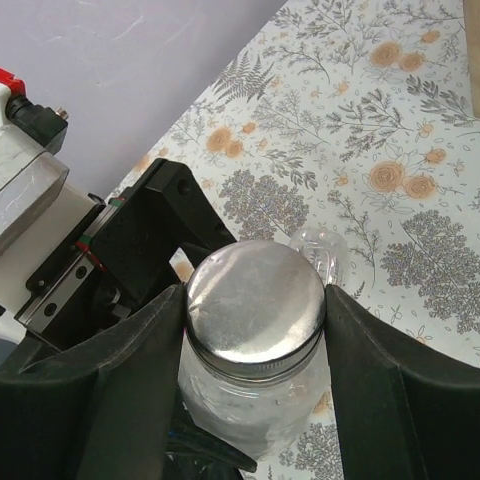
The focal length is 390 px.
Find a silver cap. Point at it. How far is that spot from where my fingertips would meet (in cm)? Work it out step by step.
Where the fingertips would meet: pixel (255, 295), depth: about 14.9 cm
Silver cap: pixel (255, 292), depth: about 14.4 cm
Forward = object depth - fingertip depth = 14.4 - 14.9 = -0.5 cm
Right of the fingertips: about 0.0 cm
Down from the fingertips: about -0.2 cm
Total distance = sqrt(forward^2 + right^2 + down^2) = sqrt((-0.5)^2 + 0.0^2 + (-0.2)^2) = 0.5 cm
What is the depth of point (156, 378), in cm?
10.3
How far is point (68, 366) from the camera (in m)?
0.07
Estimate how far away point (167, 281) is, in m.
0.24
